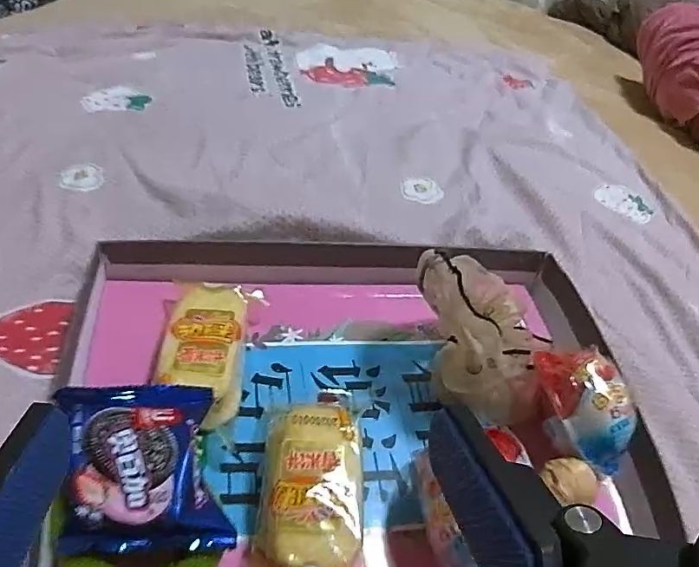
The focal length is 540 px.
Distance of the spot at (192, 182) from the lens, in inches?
15in
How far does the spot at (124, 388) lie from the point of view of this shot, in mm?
214mm
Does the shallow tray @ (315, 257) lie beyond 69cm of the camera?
no
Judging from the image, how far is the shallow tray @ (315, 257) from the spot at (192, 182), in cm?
13cm
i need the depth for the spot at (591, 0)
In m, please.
1.38m
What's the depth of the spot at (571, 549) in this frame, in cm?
7cm
